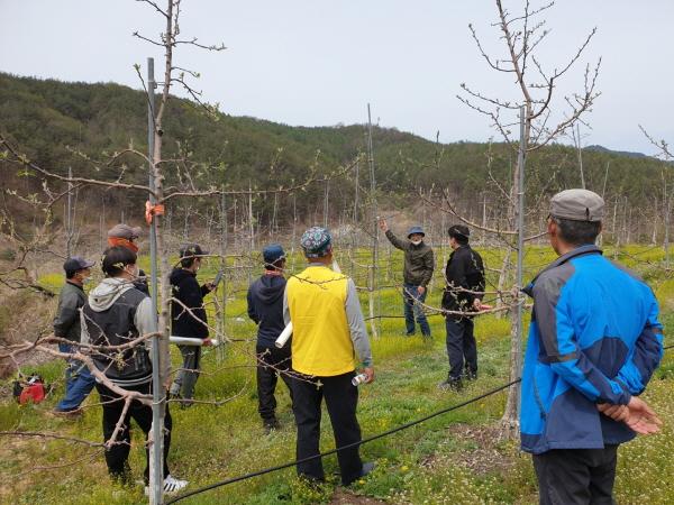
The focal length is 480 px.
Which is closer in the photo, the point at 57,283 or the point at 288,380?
the point at 288,380

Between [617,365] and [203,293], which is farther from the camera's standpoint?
[203,293]

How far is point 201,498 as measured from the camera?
3582mm

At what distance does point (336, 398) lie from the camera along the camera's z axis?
371cm

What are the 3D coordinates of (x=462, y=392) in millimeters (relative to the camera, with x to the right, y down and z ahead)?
(1554, 1735, 5973)

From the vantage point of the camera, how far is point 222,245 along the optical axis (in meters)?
6.66

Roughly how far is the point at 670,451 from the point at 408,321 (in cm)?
597

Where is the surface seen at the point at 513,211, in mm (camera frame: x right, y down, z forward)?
(1521, -353, 4141)

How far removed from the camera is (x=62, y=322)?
5.34m

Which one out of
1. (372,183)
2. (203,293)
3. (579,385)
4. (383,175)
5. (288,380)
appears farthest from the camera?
(383,175)

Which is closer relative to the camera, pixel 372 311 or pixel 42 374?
pixel 42 374

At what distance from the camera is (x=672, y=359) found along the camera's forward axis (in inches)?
265

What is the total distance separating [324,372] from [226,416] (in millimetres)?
2460

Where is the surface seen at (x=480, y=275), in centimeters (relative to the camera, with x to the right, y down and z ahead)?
(179, 29, 601)

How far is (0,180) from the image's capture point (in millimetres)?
4172

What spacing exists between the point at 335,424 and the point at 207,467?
153 centimetres

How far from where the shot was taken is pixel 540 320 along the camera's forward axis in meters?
2.13

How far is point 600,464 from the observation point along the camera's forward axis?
2156 mm

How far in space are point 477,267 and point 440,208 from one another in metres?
1.92

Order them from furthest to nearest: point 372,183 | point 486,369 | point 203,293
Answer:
point 372,183 > point 486,369 > point 203,293

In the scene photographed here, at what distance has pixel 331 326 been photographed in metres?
3.62

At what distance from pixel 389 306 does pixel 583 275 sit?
1319 centimetres

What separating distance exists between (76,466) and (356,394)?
287cm
